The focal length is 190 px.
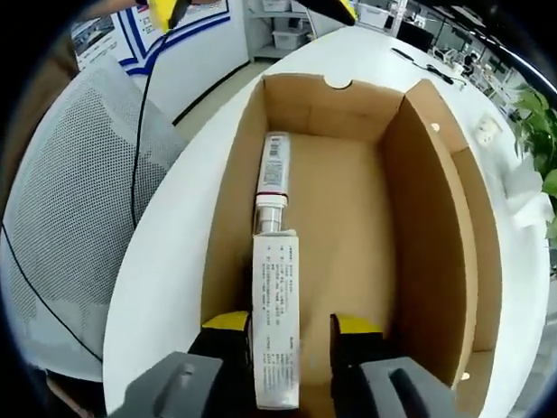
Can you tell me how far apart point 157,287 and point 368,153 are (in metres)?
0.292

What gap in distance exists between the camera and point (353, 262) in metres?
0.161

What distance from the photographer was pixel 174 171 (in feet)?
0.720

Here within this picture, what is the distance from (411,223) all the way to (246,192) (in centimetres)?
15.0

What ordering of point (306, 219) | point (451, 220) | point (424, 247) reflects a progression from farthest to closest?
1. point (306, 219)
2. point (424, 247)
3. point (451, 220)

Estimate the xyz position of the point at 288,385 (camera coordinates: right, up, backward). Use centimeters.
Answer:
(0.4, -10.1, -7.4)

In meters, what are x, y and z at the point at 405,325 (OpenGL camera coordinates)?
(0.113, -0.102, -0.117)

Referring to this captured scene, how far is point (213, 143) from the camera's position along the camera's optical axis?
23.4 cm

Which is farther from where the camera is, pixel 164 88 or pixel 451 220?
pixel 164 88

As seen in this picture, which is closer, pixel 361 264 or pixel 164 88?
pixel 361 264

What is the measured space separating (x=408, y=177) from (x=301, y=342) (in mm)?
185

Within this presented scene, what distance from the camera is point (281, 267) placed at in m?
0.106

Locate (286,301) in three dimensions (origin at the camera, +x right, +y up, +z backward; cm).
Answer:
(0.4, -5.2, -9.7)

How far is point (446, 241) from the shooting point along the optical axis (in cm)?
9.7

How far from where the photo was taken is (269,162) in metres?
0.179

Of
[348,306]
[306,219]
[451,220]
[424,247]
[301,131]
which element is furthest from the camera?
[301,131]

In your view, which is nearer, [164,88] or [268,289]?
[268,289]

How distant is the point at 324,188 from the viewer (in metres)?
0.193

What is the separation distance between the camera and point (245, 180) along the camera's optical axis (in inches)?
5.74

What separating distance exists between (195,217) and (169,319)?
114 mm

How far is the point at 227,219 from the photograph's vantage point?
0.384 feet

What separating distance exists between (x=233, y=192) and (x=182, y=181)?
0.127m

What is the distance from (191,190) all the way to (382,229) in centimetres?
21.3
